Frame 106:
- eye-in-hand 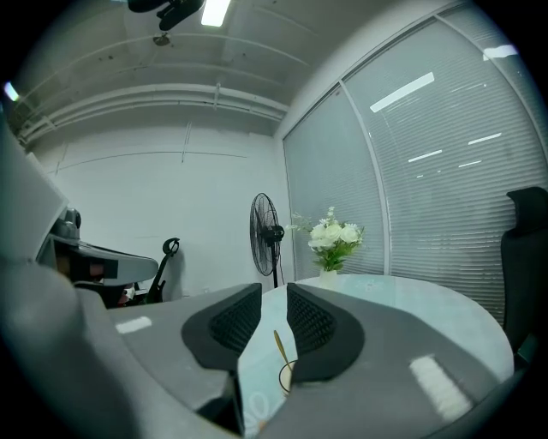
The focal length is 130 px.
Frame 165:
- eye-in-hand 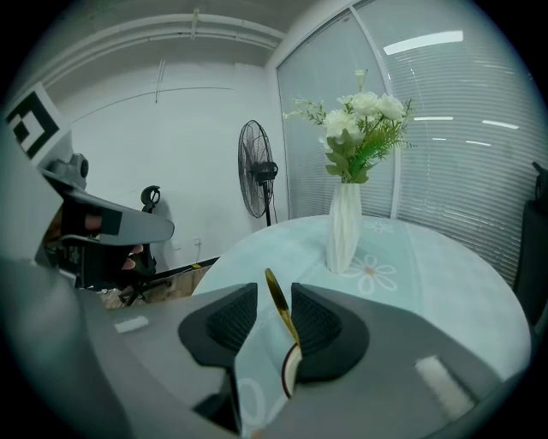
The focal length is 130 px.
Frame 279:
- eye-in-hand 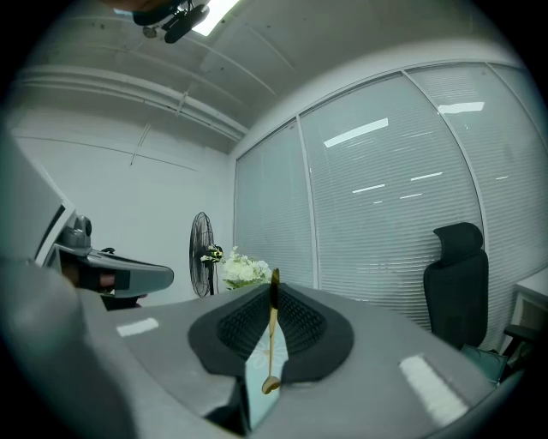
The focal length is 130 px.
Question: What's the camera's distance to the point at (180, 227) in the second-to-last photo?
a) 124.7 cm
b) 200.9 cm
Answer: a

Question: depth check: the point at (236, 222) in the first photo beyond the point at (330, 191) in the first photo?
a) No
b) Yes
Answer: b

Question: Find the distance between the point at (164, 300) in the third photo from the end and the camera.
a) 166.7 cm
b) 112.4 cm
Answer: b

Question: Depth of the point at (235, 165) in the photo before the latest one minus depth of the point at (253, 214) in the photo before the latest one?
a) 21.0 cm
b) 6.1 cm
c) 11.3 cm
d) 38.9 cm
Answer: a

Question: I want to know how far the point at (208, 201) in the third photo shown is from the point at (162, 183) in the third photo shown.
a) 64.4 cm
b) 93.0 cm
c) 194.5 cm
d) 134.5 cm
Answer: a

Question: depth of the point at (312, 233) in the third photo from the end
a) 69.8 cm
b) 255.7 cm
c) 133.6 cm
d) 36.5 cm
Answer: d

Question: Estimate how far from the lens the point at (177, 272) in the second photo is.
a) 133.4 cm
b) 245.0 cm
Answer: a

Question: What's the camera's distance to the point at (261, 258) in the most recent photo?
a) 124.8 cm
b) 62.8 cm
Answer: a

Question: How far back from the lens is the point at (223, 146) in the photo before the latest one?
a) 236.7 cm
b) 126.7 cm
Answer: b

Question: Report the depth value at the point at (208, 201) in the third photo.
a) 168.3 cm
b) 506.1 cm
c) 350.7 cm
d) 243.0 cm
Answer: a

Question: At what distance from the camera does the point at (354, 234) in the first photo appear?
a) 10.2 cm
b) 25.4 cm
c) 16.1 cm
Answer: b

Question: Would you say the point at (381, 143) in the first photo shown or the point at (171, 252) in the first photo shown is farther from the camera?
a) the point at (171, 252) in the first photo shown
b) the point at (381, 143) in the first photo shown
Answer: a

